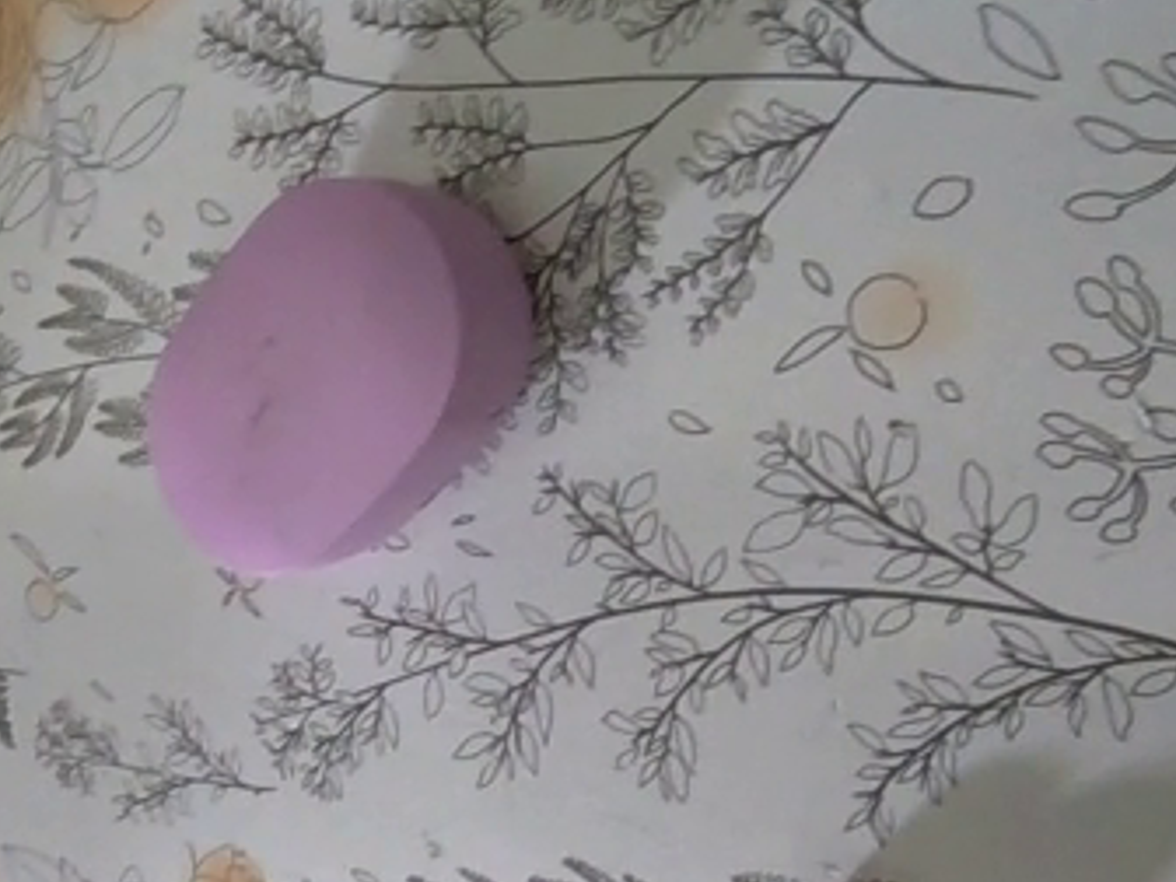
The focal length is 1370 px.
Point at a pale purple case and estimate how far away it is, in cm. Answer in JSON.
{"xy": [341, 369], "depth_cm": 17.4}
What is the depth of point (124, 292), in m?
0.231
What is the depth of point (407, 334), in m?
0.168
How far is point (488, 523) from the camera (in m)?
0.197
